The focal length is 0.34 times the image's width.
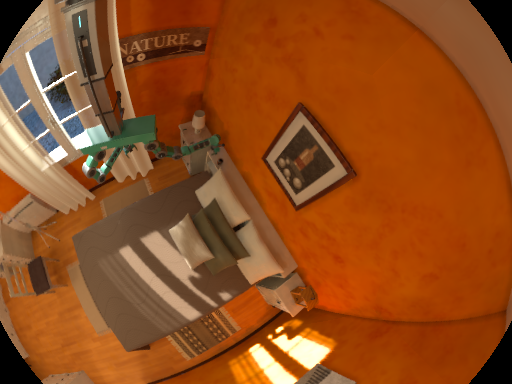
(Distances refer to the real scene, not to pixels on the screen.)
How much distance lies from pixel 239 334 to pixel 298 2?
3119mm

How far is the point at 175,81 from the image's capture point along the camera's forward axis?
133.5cm

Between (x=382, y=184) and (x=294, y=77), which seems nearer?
(x=382, y=184)

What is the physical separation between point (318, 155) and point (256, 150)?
0.601m

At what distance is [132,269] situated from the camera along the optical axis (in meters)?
1.216

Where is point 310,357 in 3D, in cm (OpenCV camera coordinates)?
(45.8, 139.1, 92.1)

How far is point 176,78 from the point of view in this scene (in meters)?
1.309

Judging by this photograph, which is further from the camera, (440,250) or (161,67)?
(161,67)

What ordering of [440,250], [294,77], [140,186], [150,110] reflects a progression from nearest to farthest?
[440,250] < [294,77] < [150,110] < [140,186]

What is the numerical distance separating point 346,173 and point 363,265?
0.631 m

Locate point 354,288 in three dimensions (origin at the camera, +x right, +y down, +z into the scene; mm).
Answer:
(756, 740, 1030)

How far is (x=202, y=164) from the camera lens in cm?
226.2

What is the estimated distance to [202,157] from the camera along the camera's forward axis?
2099 millimetres

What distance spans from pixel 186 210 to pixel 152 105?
117.0 cm

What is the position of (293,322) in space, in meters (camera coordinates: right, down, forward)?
(0.441, 1.536, 1.595)

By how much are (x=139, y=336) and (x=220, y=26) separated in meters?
2.898

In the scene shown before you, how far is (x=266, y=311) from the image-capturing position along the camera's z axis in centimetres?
195.1

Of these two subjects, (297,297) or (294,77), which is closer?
(294,77)

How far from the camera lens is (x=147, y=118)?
3.131ft

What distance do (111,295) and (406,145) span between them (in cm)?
236.6

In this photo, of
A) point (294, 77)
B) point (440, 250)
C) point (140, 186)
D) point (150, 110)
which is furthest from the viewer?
point (140, 186)

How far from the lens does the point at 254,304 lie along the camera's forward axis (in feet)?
6.391

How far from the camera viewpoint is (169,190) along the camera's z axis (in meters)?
1.641
